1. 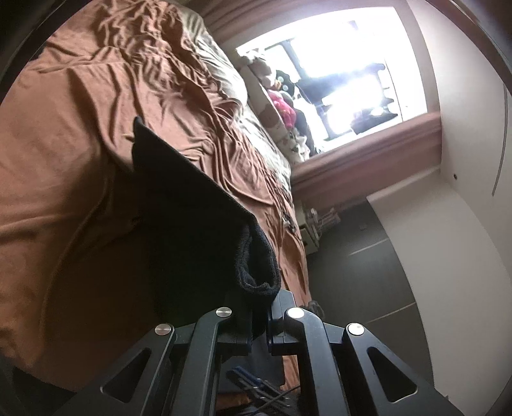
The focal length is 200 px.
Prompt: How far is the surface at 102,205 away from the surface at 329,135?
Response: 2517 mm.

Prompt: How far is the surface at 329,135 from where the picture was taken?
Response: 2200 mm.

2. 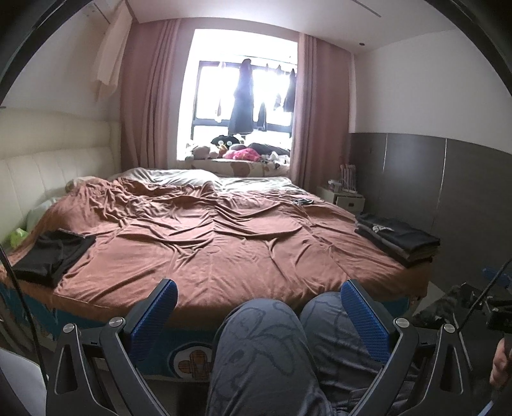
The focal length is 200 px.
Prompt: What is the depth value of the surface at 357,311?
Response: 92 mm.

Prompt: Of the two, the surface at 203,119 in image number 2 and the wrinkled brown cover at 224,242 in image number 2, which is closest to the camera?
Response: The wrinkled brown cover at 224,242 in image number 2.

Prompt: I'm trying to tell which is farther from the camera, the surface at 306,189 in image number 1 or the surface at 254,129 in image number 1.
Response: The surface at 306,189 in image number 1.

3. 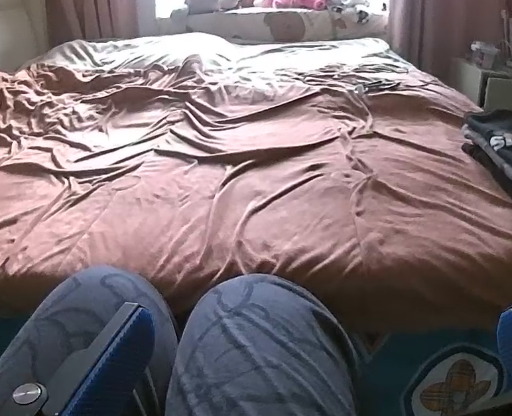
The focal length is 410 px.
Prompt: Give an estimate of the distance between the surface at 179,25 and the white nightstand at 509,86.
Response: 1157 mm.

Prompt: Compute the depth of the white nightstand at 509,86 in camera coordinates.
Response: 1173 mm.

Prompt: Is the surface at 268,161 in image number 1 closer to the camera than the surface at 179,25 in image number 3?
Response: Yes.

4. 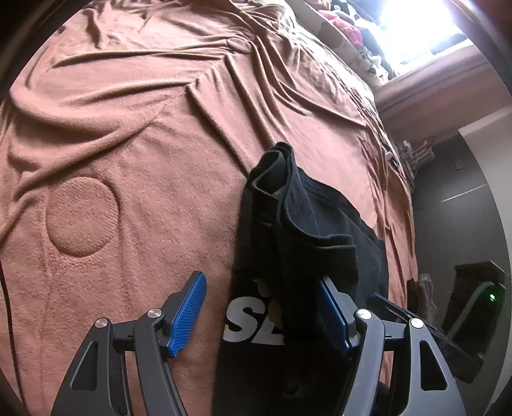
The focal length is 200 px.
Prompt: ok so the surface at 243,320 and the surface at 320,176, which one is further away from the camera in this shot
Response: The surface at 320,176.

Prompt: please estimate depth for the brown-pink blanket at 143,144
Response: 127 mm.

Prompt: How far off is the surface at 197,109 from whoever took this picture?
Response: 168 mm.

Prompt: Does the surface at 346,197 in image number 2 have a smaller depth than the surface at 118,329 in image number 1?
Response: No.

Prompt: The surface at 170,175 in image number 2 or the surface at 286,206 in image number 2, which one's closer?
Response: The surface at 286,206 in image number 2.

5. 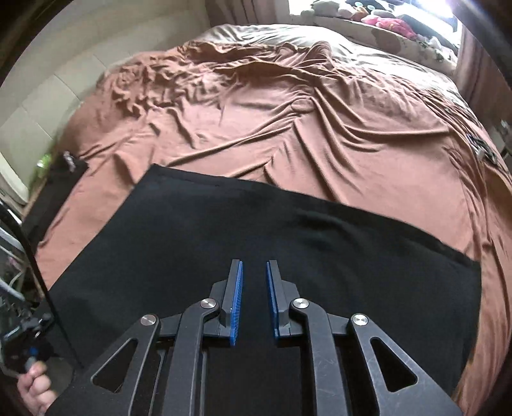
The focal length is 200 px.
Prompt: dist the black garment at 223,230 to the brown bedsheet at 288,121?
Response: 261 mm.

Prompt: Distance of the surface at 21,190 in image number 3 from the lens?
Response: 516 mm.

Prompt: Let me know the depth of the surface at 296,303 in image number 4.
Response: 116 mm.

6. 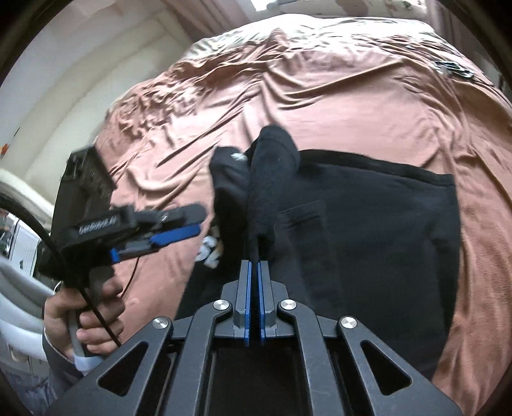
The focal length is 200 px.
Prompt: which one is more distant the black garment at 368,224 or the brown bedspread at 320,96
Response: The brown bedspread.

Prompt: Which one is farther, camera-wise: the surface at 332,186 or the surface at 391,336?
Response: The surface at 332,186.

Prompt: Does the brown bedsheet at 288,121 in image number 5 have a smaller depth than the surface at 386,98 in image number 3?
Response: Yes.

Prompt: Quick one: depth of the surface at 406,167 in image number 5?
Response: 254 mm.

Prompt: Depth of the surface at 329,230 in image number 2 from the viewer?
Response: 838 mm.

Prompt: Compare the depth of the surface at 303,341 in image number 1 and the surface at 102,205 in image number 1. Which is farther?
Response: The surface at 102,205 in image number 1.

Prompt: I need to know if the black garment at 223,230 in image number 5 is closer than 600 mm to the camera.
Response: Yes.

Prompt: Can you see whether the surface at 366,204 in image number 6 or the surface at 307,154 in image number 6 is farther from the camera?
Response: The surface at 307,154 in image number 6.

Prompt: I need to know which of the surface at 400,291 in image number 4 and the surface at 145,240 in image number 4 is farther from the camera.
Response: The surface at 400,291 in image number 4.

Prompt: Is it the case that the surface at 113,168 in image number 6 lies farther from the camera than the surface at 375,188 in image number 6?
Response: Yes.

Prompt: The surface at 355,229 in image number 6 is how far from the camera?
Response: 166 mm.

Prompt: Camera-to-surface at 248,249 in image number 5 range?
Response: 212 mm.

